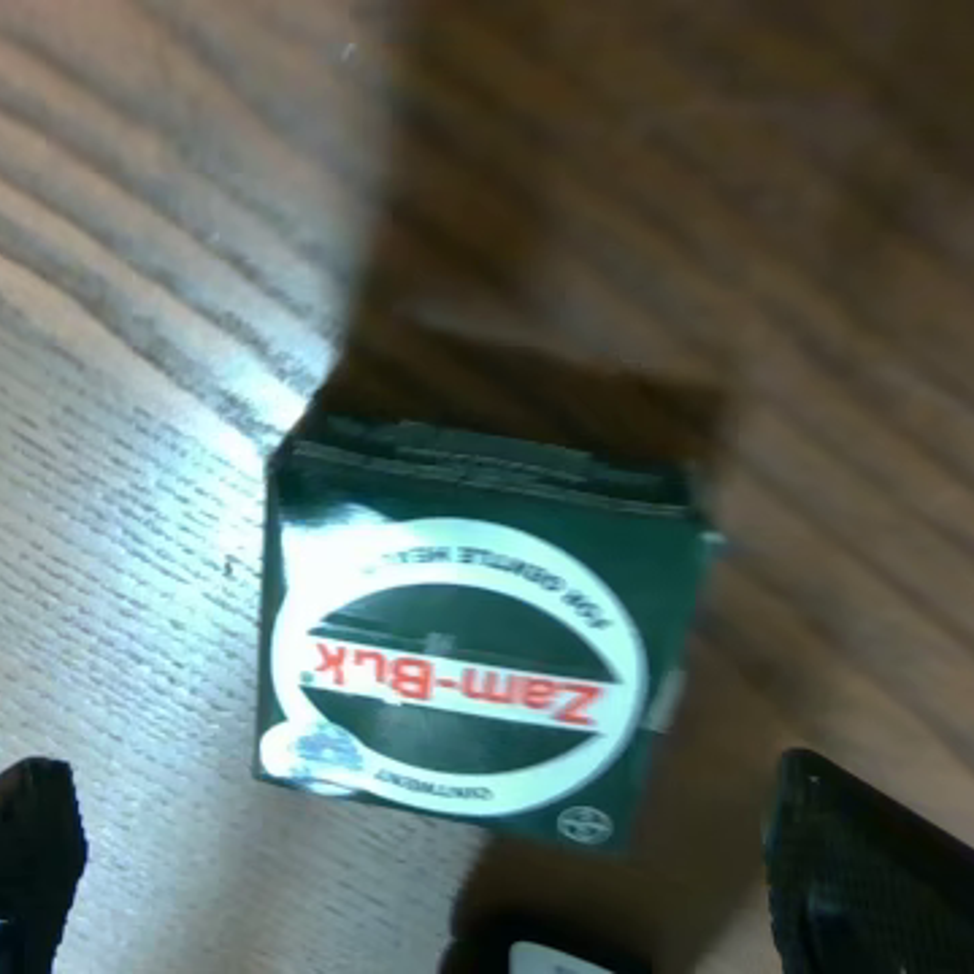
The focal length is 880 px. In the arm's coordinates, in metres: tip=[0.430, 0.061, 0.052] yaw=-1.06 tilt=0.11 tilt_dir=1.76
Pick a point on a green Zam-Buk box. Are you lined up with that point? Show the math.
Green Zam-Buk box: pixel (472, 650)
Where the gripper would land: (418, 622)
Gap right in the picture ≈ 0.008 m
Gap up in the picture ≈ -0.004 m
Picture right, in the arm's axes = (cos(yaw), sin(yaw)) = (cos(-1.06), sin(-1.06)) = (0.489, -0.872)
Picture up, in the arm's axes = (-sin(yaw), cos(yaw)) = (0.872, 0.489)
Move = gap right × picture right + gap up × picture up = 0.008 × (0.489, -0.872) + (-0.004) × (0.872, 0.489) = (0.000, -0.009) m
New position = tip + move = (0.430, 0.061) + (0.000, -0.009) = (0.430, 0.052) m
Length of the move = √(0.000² + (-0.009)²) = 0.009 m
Lined up (within 0.02 m)? 0.009 < 0.02, so yes
